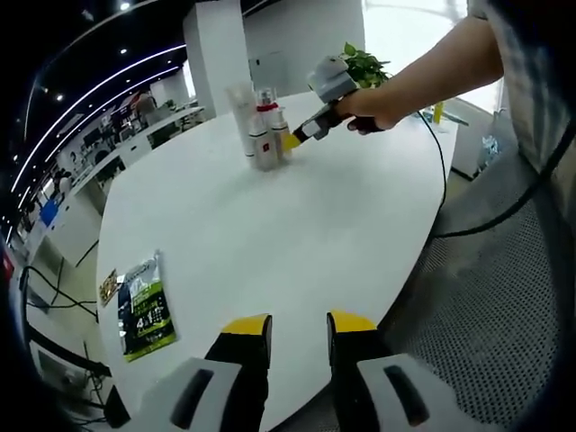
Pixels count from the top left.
Operator: Please report the distance between the lens and the spot at pixel x=314, y=185. I need it in inches.
Robot: 12.8
Operator: What's the depth of the spot at pixel x=240, y=263 in this frame? I need it in inches.
Robot: 9.1
Operator: Need the farther of the spot at pixel x=334, y=157 and the spot at pixel x=329, y=257 from the camera.
Robot: spot at pixel x=334, y=157
Operator: In terms of distance to the camera, which is greater: the spot at pixel x=418, y=278 or the spot at pixel x=182, y=276?
Robot: spot at pixel x=182, y=276
Operator: Tell me the distance from the viewpoint to the spot at pixel x=335, y=74. I need it in inches.
Robot: 8.4
Operator: how far away is the spot at pixel x=314, y=185 from the spot at pixel x=335, y=74
I need it in inches.
Robot: 7.8
Operator: how far apart the spot at pixel x=418, y=278 and the spot at pixel x=329, y=257
I need it in inches.
Robot: 4.6
